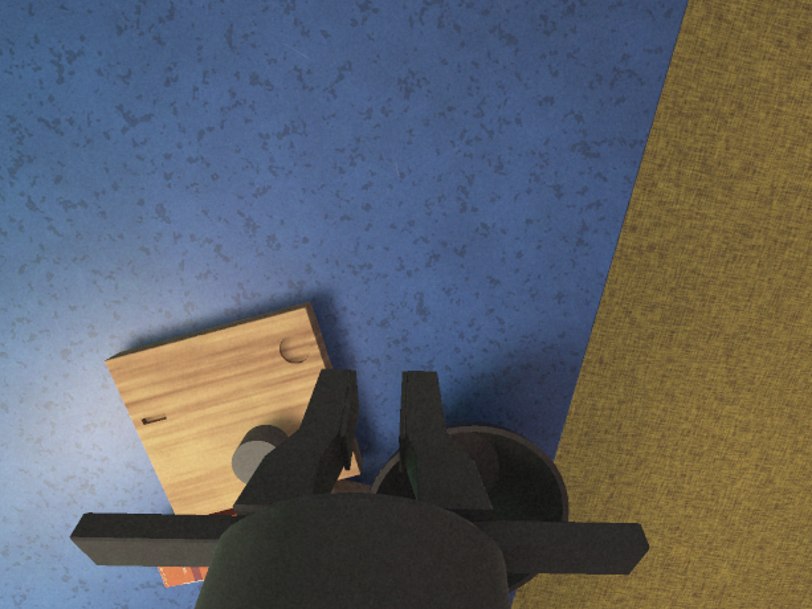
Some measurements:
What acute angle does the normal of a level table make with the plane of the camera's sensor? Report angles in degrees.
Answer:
76 deg
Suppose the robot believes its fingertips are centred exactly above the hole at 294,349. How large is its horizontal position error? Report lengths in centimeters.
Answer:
7.4 cm
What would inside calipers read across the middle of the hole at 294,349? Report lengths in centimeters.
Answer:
2.0 cm
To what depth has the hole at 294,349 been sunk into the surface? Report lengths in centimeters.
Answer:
0.3 cm
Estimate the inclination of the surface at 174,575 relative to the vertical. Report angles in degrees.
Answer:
90 deg
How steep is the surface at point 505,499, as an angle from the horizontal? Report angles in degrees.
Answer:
54 deg
